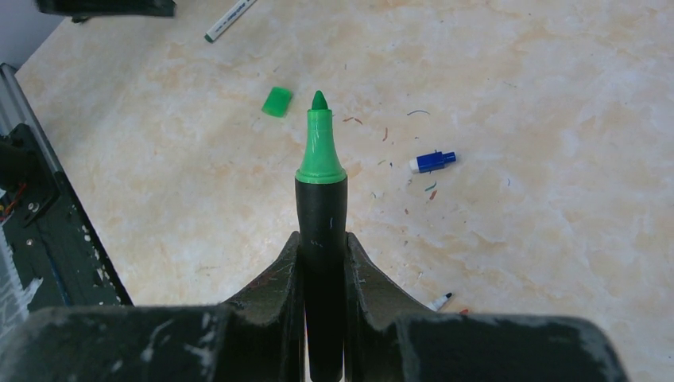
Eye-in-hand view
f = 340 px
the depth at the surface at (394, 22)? 15.0 in
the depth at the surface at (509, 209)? 11.1 in
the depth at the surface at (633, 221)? 9.9 in
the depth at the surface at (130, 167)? 18.0 in
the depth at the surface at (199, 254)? 14.8 in
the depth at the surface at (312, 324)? 4.5 in
